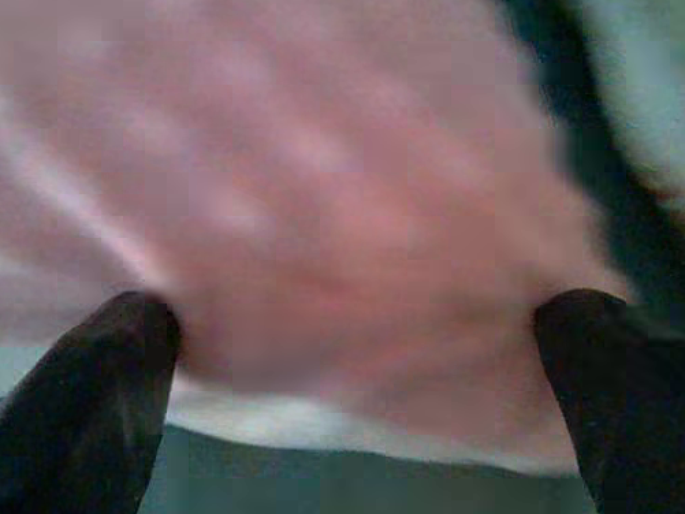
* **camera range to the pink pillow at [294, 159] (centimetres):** 10.1
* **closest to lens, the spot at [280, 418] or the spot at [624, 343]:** spot at [624, 343]
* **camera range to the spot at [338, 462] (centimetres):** 10.5
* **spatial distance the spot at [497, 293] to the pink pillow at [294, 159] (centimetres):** 4.4
